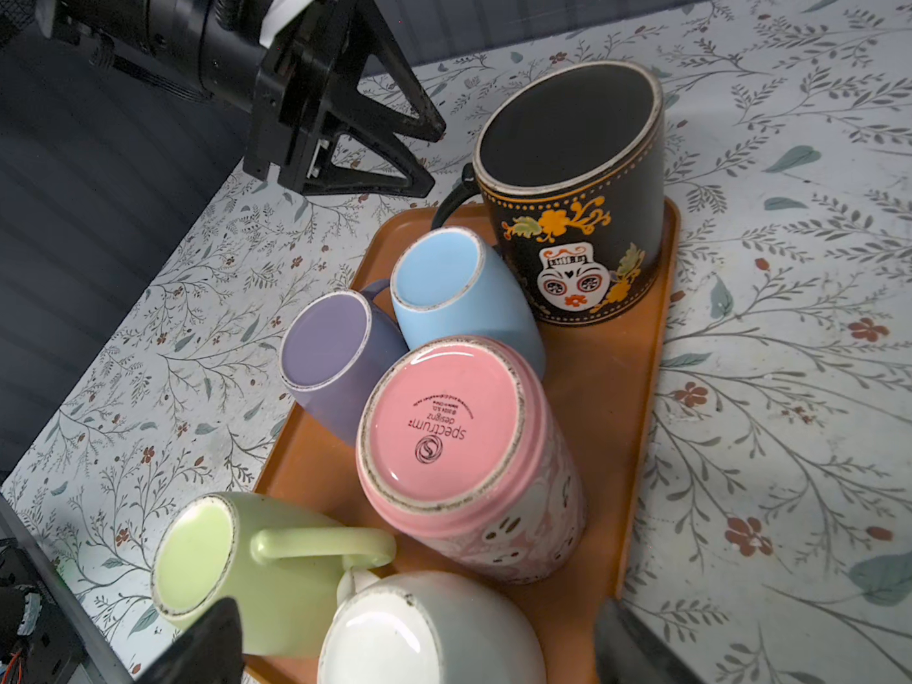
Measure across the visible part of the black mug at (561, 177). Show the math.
True size ≈ 12.3 cm
Edges: (481, 132), (661, 233)
Size in the image = √((661 − 481)² + (233 − 132)²) = 206 px
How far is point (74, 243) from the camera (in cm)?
63.1
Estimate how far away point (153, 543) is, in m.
0.39
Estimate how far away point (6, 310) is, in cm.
58.7
